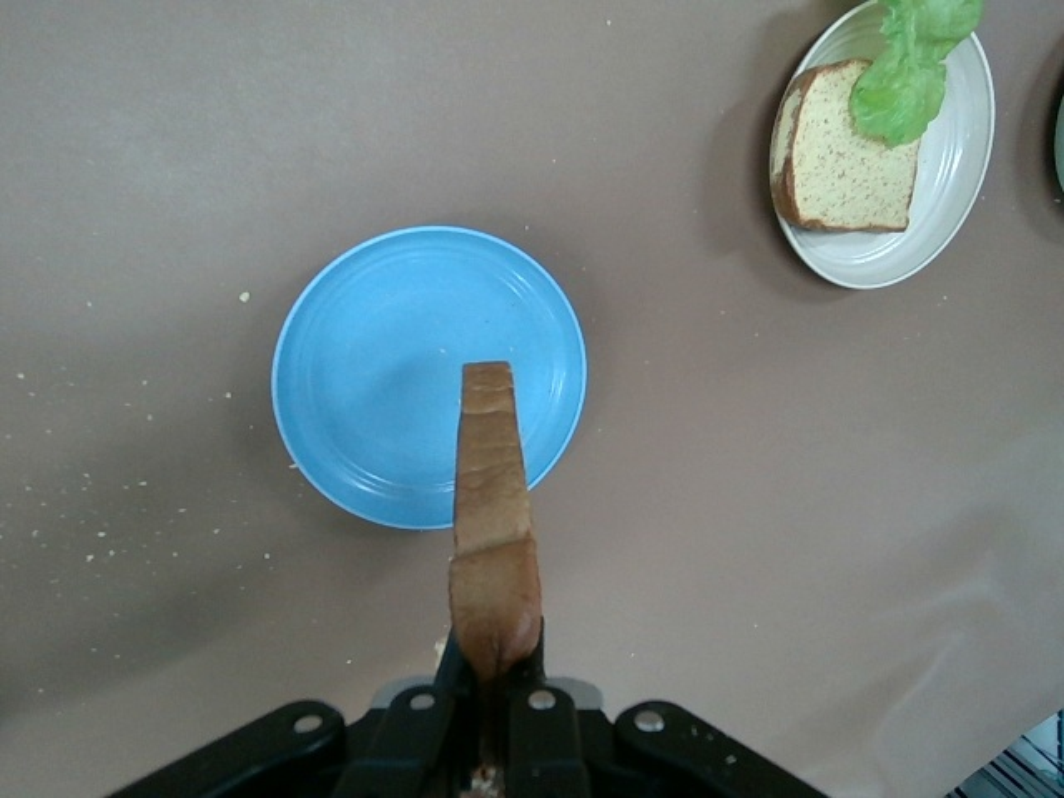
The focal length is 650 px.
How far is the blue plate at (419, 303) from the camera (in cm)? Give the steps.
Actual size ≈ 19.8 cm
Opposite edges: (285, 440), (571, 306)
Apparent size = √((571 - 285)² + (440 - 306)²) = 316 px
Depth = focal length · actual size / apparent size = 650 · 19.8 / 316 = 40.7 cm
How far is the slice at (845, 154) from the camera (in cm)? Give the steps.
Actual size ≈ 11.1 cm
Opposite edges: (845, 60), (845, 230)
Apparent size = 230 - 60 = 170 px
Depth = focal length · actual size / apparent size = 650 · 11.1 / 170 = 42.4 cm
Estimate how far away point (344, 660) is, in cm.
47.5
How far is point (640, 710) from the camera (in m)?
0.11
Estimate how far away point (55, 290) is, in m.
0.35
